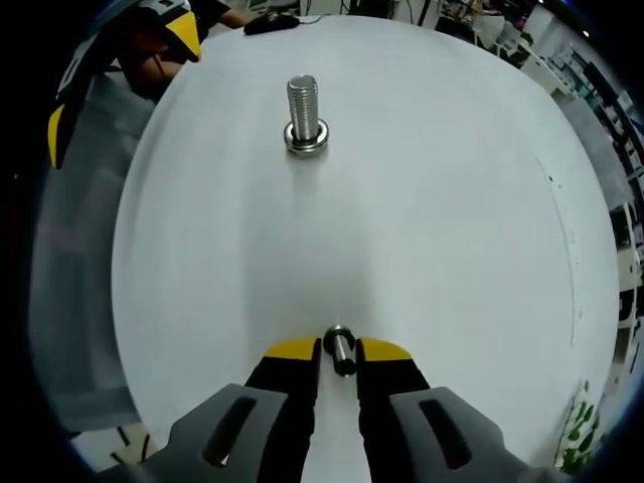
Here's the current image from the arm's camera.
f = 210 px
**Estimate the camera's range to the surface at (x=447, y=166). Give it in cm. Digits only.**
17

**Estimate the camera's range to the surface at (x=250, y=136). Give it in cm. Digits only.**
17

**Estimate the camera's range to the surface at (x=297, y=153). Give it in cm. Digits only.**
16

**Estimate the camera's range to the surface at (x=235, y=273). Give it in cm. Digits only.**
14

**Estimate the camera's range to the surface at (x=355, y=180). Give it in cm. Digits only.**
16

